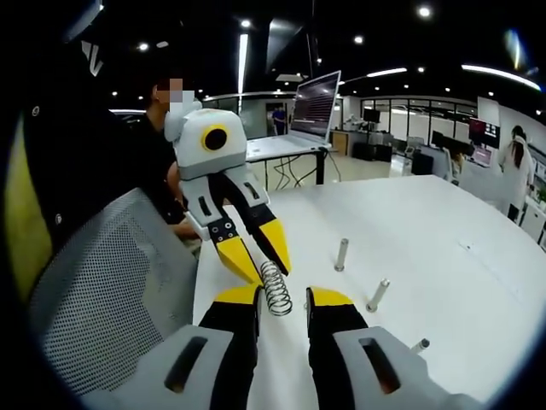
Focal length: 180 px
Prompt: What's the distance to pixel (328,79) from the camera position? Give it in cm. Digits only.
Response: 45.2

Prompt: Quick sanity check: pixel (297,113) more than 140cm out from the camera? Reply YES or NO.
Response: NO.

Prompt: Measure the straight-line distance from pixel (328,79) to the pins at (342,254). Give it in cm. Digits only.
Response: 51.8

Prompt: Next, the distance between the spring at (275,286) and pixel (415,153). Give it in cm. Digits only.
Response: 481.3

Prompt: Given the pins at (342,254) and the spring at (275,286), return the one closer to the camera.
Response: spring

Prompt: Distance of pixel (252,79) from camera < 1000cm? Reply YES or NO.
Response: YES.

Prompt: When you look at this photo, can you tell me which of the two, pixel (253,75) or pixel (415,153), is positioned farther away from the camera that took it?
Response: pixel (253,75)

